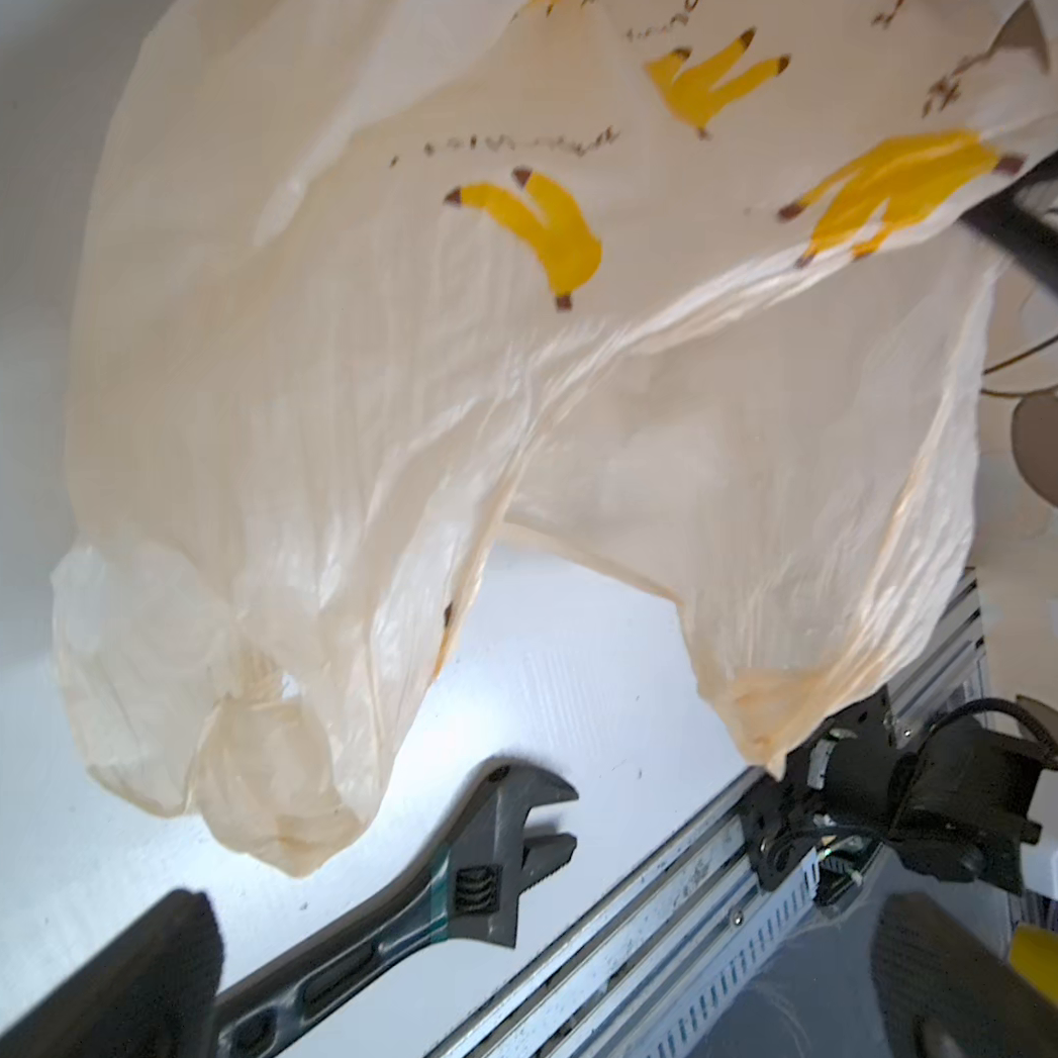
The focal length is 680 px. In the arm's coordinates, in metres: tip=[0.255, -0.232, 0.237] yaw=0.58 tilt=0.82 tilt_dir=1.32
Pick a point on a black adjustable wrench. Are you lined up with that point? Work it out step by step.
Black adjustable wrench: at (401, 928)
Going straight down, the gripper lands at: (203, 699)
Gap right in the image ≈ 0.082 m
Gap up in the image ≈ -0.104 m
Image right, in the arm's axes = (cos(yaw), sin(yaw)) = (cos(0.58), sin(0.58)) = (0.836, 0.548)
Image up, in the arm's axes = (-sin(yaw), cos(yaw)) = (-0.548, 0.836)
Move = gap right × image right + gap up × image up = 0.082 × (0.836, 0.548) + (-0.104) × (-0.548, 0.836) = (0.126, -0.042) m
Goal = tip + move = (0.255, -0.232) + (0.126, -0.042) = (0.381, -0.274) m
Length of the move = √(0.126² + (-0.042)²) = 0.133 m
Lined up (within 0.02 m)? 0.133 ≥ 0.02, so no
